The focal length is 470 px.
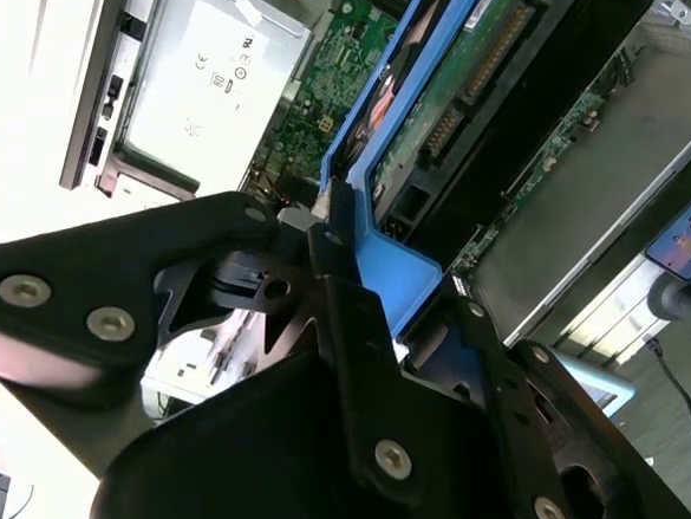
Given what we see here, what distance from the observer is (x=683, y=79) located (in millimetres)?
336

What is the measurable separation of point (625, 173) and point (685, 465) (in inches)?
91.15

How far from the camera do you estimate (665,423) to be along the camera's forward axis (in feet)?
6.11

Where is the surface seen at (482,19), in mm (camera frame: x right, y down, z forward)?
(36, -62, 121)

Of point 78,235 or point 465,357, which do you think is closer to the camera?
point 78,235

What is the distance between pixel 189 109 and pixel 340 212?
18.9cm

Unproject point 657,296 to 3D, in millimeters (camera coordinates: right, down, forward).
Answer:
(364, 43, 540)

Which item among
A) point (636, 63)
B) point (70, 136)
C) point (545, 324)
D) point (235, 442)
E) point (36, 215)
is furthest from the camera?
point (636, 63)

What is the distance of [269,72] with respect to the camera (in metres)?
0.27

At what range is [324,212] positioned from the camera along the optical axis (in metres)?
0.14

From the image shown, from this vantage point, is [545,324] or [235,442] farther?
[545,324]

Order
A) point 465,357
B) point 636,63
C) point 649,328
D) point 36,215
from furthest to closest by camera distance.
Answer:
point 649,328, point 636,63, point 36,215, point 465,357

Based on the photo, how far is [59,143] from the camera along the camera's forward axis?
28.5 centimetres

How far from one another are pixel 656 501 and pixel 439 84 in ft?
0.36

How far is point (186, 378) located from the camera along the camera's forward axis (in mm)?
612

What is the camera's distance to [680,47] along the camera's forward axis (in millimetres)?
339

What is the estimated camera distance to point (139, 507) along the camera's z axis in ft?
0.17

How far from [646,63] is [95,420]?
470mm

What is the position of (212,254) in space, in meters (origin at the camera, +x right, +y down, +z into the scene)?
(-0.027, -0.001, 0.095)

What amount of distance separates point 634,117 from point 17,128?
0.44 m

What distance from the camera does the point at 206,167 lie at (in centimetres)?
30.3

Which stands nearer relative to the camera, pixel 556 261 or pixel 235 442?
pixel 235 442

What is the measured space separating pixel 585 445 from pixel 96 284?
0.10m
